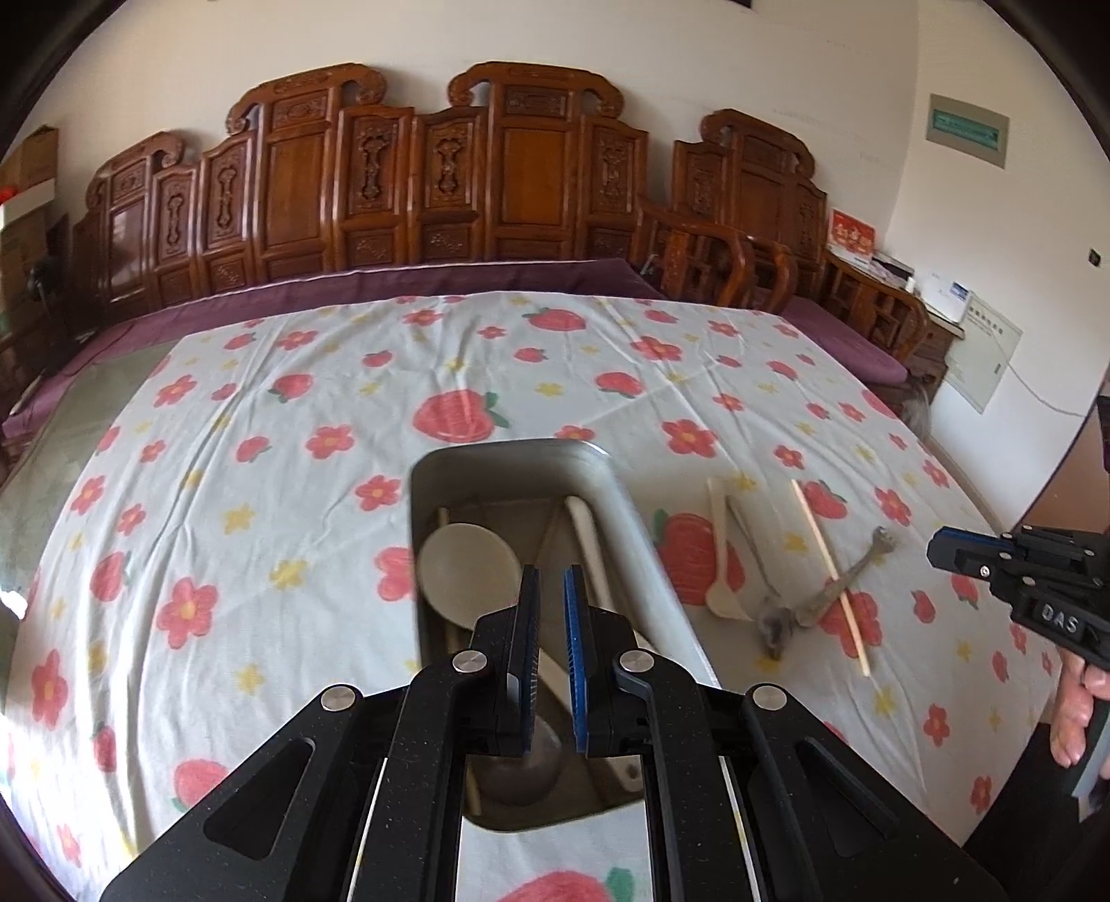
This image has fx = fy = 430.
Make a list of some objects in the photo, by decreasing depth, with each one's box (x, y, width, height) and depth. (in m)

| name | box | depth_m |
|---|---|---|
| purple seat cushion | [2, 259, 662, 180] | 1.048 |
| purple seat cushion | [781, 296, 127, 90] | 0.913 |
| metal tray | [410, 439, 309, 392] | 0.291 |
| white plastic spoon | [565, 496, 91, 156] | 0.277 |
| white plastic spoon | [706, 477, 45, 144] | 0.253 |
| metal spoon | [757, 527, 140, 133] | 0.243 |
| wooden chopstick | [437, 507, 45, 310] | 0.214 |

